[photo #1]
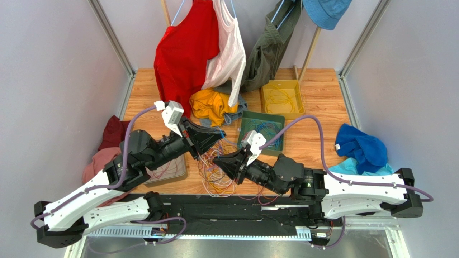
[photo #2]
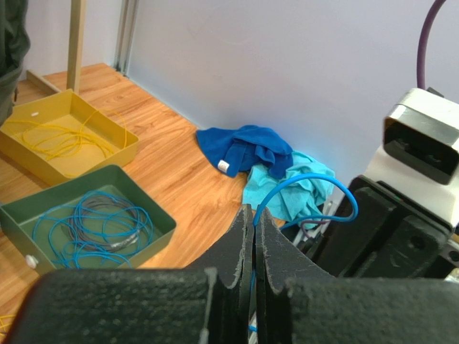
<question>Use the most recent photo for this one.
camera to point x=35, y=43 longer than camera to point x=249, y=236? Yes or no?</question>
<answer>yes</answer>
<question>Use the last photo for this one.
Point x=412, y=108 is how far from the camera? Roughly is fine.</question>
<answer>approx. 6 inches</answer>
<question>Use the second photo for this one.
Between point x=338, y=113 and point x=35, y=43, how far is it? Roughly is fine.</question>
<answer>approx. 29 inches</answer>
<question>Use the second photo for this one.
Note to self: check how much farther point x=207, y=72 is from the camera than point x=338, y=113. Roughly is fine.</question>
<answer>approx. 5 inches</answer>
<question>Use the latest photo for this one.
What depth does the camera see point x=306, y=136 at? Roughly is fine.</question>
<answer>approx. 32 inches</answer>
